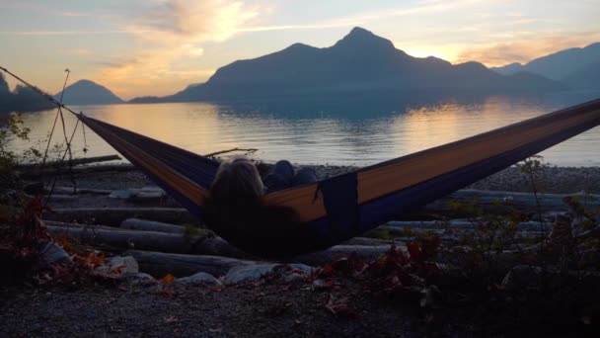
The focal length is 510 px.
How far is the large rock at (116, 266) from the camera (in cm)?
326.0
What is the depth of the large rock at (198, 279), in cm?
315.8
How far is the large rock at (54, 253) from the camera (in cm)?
308.0
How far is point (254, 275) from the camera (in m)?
3.18
